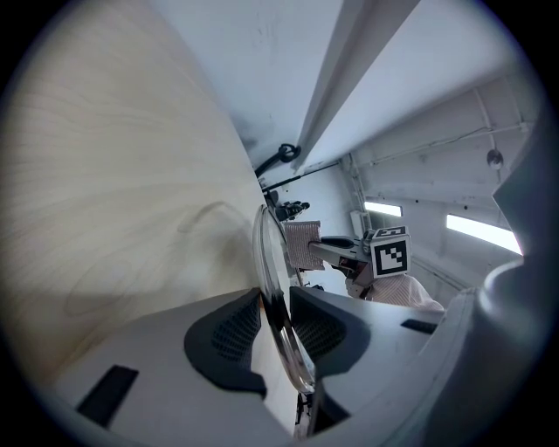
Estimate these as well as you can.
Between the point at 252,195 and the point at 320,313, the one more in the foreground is the point at 320,313.
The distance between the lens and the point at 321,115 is 104.3 cm.
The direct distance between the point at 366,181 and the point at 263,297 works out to 420.1 cm.
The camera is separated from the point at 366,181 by 324.1 cm.
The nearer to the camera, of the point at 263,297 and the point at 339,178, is the point at 263,297.
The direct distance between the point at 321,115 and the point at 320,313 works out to 151.0 cm.
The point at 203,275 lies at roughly 11.0 cm from the camera.
